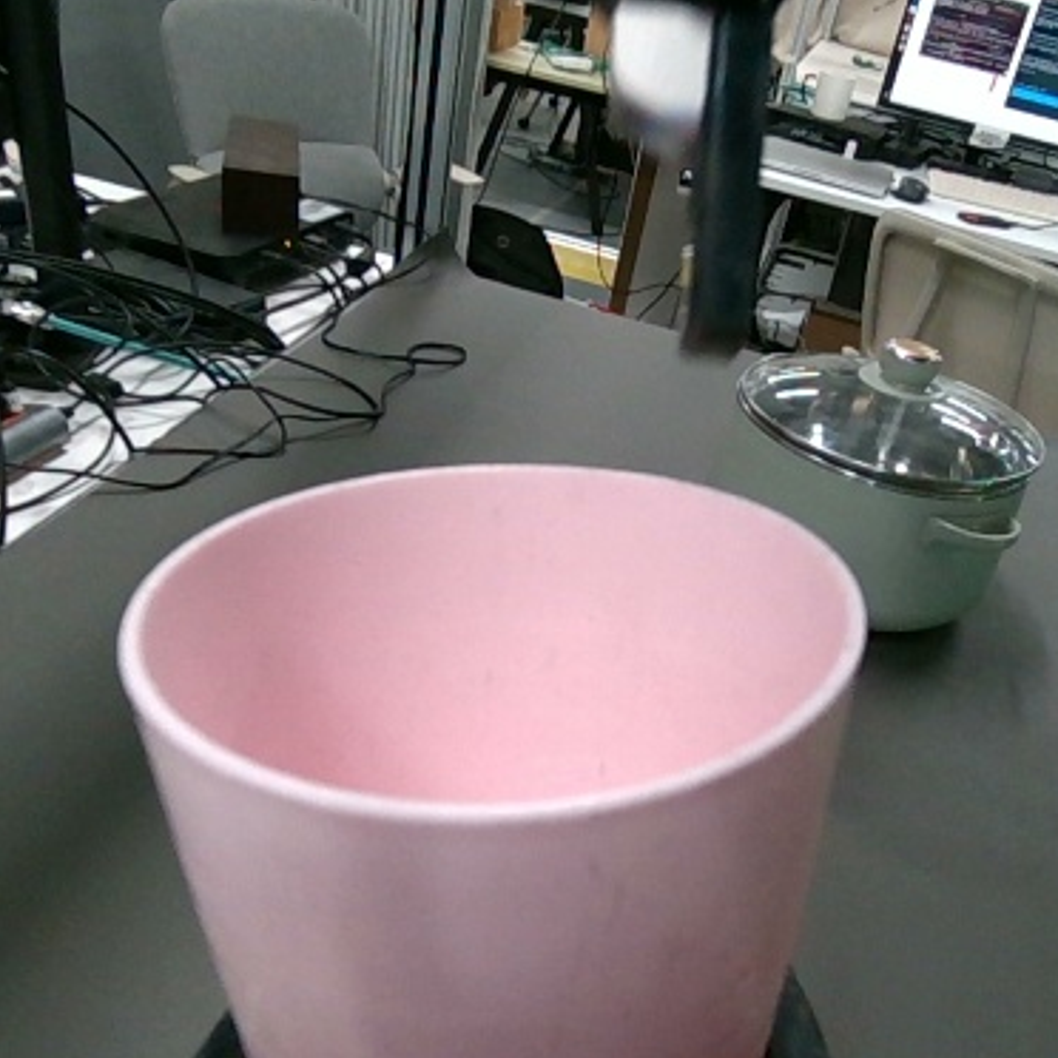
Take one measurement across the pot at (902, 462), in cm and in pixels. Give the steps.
Physical size ≈ 23.5 cm
Edge pixels: (773, 359), (994, 564)
Size in pixels = sqrt((994 - 773)^2 + (564 - 359)^2) = 301 px
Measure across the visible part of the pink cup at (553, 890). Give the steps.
Physical size ≈ 5.4 cm
Edge pixels: (191, 890), (803, 890)
Size in pixels = 803 - 191 = 612 px
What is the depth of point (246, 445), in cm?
91.3
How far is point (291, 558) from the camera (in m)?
0.13
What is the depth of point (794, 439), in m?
0.79
